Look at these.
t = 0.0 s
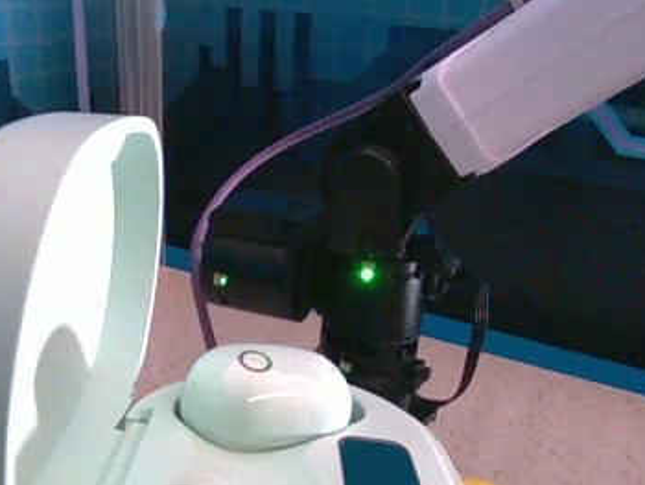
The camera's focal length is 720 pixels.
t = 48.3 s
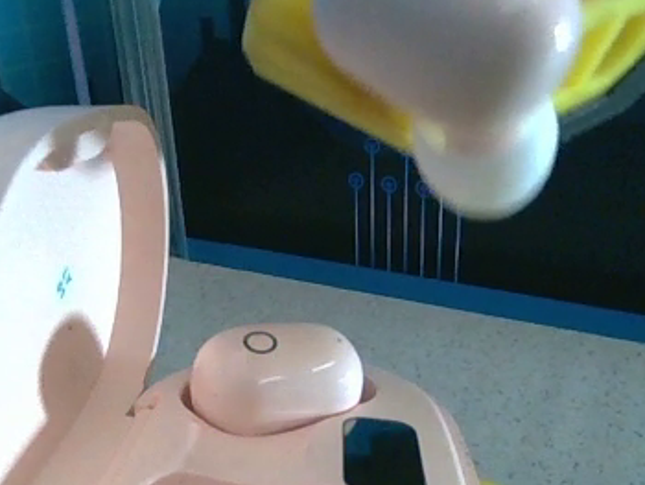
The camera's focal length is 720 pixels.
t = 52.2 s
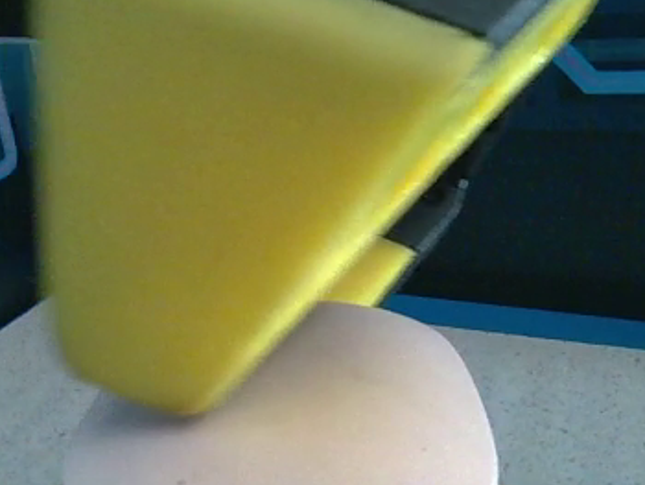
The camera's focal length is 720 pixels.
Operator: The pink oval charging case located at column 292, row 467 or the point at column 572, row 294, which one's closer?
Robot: the pink oval charging case located at column 292, row 467
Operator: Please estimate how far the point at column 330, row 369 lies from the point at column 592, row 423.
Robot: around 19.9 in
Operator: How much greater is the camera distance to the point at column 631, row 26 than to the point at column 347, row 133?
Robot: around 21.1 in
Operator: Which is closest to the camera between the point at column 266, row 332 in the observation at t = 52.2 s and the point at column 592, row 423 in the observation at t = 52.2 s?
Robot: the point at column 266, row 332 in the observation at t = 52.2 s
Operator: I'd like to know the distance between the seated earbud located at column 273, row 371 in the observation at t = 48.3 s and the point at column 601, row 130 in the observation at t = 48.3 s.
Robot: around 24.0 in
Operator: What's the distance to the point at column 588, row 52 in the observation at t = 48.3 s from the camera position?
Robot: around 3.3 in
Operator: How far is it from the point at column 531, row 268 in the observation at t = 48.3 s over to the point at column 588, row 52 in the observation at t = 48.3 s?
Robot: around 25.4 in
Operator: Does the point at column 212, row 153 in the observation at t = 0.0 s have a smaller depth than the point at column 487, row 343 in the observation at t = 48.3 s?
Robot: nope
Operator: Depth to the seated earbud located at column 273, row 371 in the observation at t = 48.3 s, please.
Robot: around 3.2 in
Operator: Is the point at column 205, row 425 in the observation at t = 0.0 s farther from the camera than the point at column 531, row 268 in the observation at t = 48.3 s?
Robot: nope
